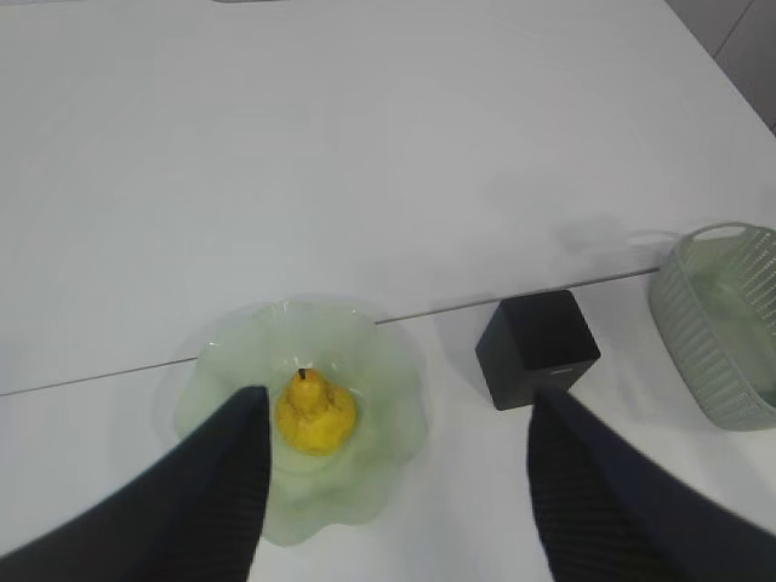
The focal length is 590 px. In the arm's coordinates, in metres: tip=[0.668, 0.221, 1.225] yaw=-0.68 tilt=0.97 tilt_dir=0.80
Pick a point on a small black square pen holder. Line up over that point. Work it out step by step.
Small black square pen holder: at (537, 342)
Where the gripper would land: below the picture
Error right in the picture ≈ 0.181 m
Error up in the picture ≈ 0.208 m
Picture right, in the arm's axes = (cos(yaw), sin(yaw)) = (cos(-0.68), sin(-0.68)) = (0.778, -0.629)
Picture up, in the arm's axes = (-sin(yaw), cos(yaw)) = (0.629, 0.778)
Move = error right × picture right + error up × picture up = 0.181 × (0.778, -0.629) + 0.208 × (0.629, 0.778) = (0.272, 0.048) m
Goal = tip + move = (0.668, 0.221) + (0.272, 0.048) = (0.940, 0.269) m
Length of the move = √(0.272² + 0.048²) = 0.276 m
Lined up to begin with (within 0.02 m)? 0.276 ≥ 0.02, so no
